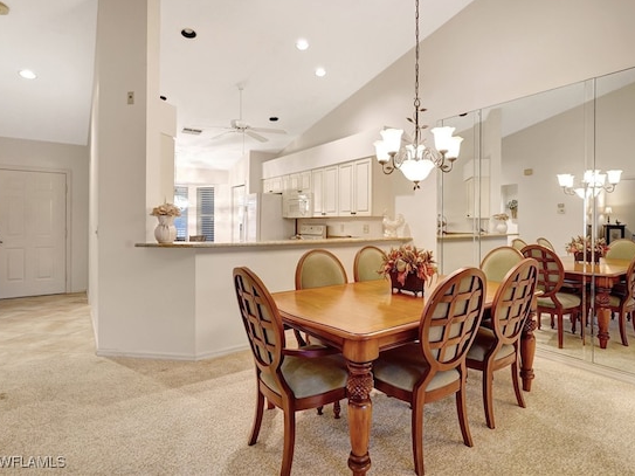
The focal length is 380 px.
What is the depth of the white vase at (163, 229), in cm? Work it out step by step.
Endpoints: (165, 215), (165, 244)
True span: about 24.2 cm
Apparent span = 244 - 215 = 29 px
Depth = focal length * true span / apparent span = 380 * 24.2 / 29 = 317.1 cm
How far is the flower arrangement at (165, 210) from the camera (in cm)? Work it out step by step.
Endpoints: (152, 209), (180, 210)
True span: about 23.7 cm
Apparent span = sqrt((180 - 152)^2 + (210 - 209)^2) = 28 px
Depth = focal length * true span / apparent span = 380 * 23.7 / 28 = 321.6 cm
